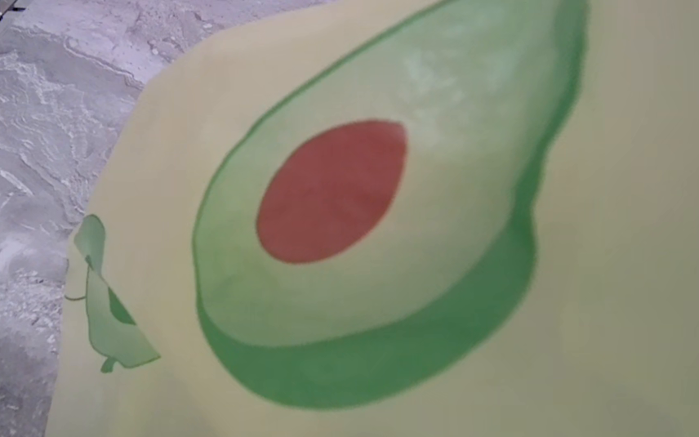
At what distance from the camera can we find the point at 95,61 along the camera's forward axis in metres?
0.300

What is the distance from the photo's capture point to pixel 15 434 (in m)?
0.150

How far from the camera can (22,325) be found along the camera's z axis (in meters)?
0.176

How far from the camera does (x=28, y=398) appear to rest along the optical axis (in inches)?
6.27

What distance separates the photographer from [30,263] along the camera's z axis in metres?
0.195

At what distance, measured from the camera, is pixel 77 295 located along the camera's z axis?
18.8 cm

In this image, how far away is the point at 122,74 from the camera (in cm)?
29.2

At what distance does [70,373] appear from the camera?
16.8 centimetres
